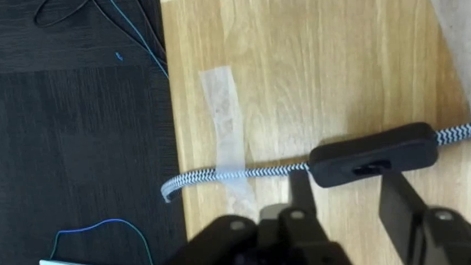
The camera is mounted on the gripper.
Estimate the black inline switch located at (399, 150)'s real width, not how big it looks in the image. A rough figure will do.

2 cm.

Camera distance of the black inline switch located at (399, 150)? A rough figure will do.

18 cm.

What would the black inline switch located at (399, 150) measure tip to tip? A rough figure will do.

6 cm.

